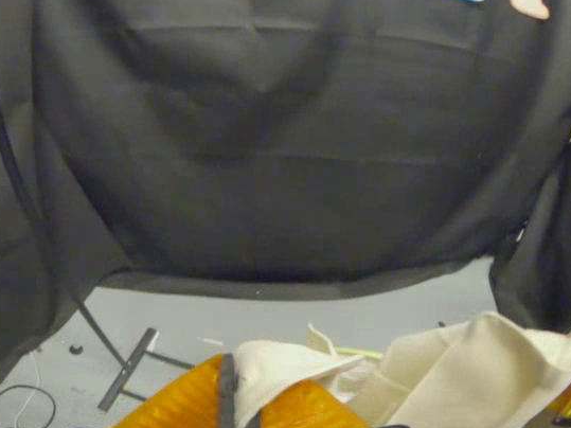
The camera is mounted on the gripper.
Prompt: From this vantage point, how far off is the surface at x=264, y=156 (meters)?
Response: 0.833 m

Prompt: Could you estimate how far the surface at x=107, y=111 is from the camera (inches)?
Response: 28.4 in

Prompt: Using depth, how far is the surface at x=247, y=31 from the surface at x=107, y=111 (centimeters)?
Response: 41.3 cm

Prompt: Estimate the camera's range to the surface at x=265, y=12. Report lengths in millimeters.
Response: 598 mm

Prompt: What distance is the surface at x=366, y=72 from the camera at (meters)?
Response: 0.691 m

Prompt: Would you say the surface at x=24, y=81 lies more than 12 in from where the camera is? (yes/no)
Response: Yes

